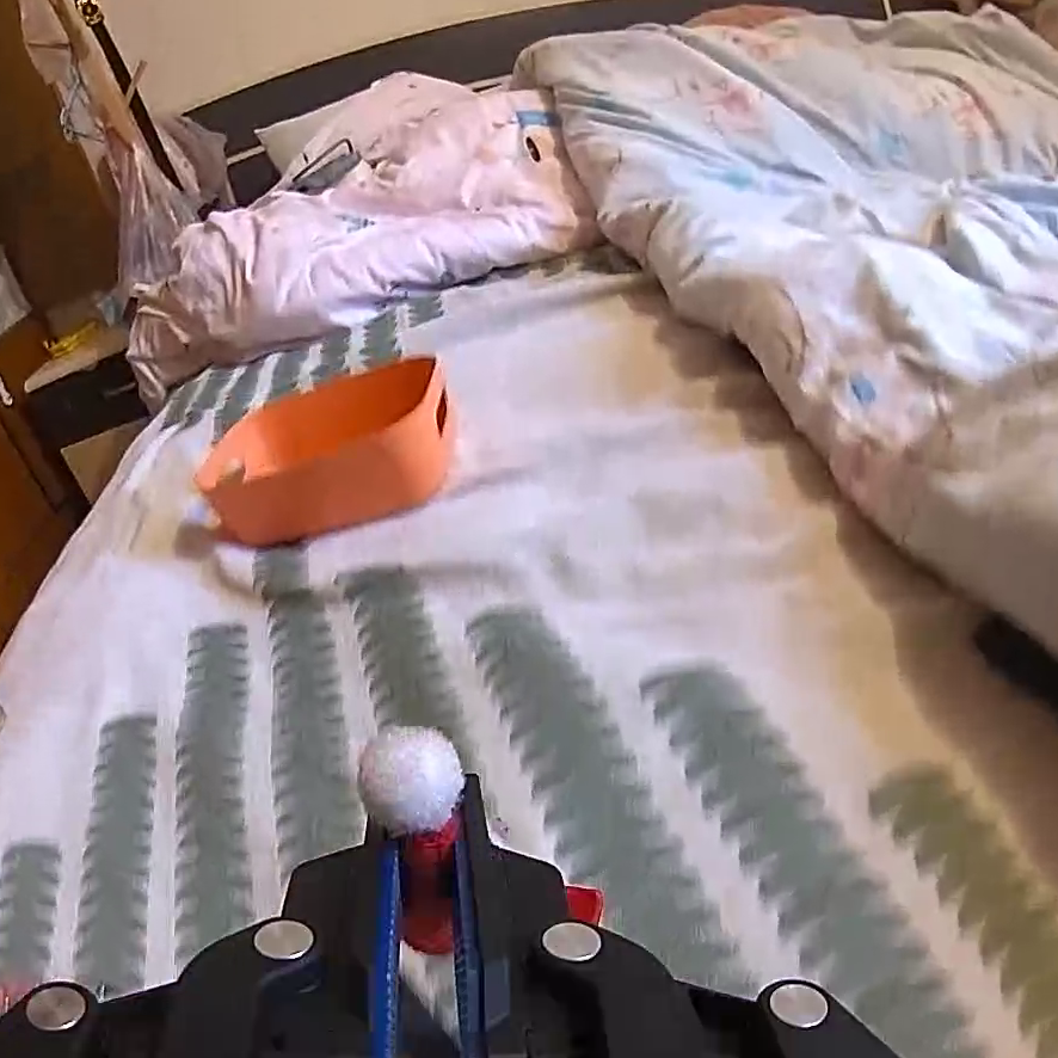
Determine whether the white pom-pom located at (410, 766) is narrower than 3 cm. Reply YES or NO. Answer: YES
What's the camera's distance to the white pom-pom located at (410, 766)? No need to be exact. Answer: Approximately 11 cm
